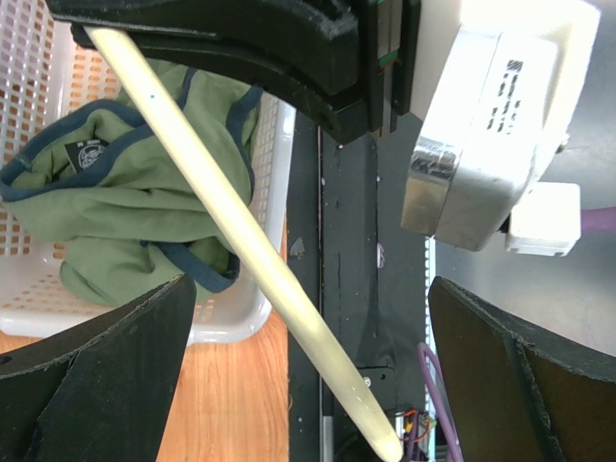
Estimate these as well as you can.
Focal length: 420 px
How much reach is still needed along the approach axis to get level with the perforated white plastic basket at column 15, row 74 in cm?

25.9 centimetres

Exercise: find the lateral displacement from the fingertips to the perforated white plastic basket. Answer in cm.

26.6 centimetres to the left

